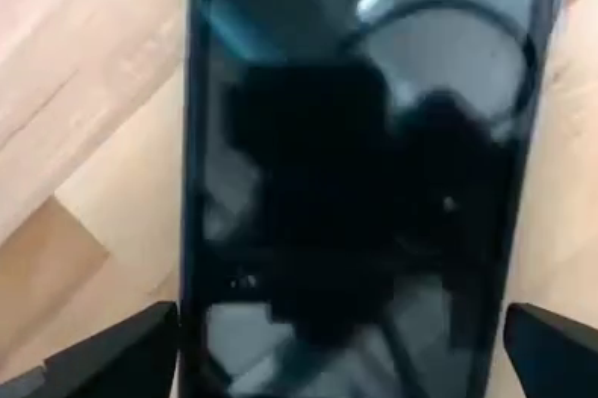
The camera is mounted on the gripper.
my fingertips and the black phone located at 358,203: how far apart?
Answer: 28 mm
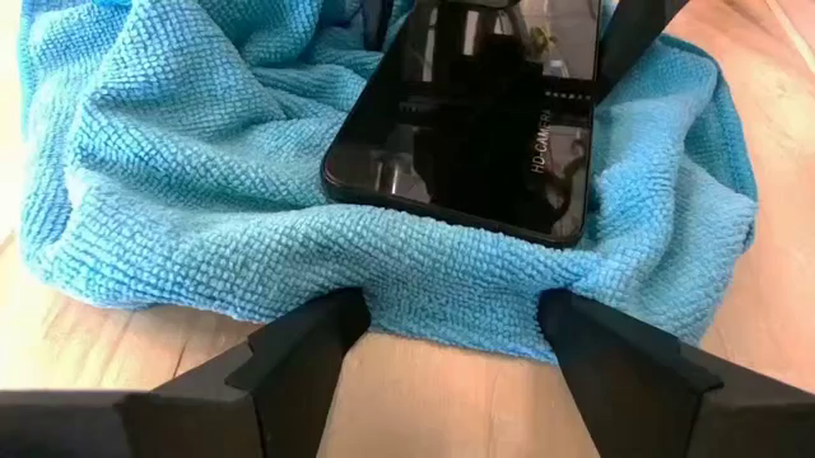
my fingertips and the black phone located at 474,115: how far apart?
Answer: 59 mm
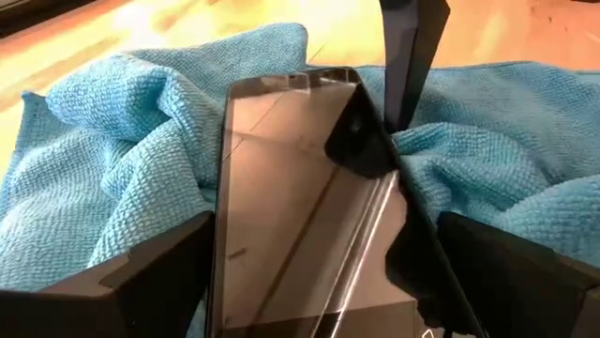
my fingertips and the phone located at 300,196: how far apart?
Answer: 15 mm
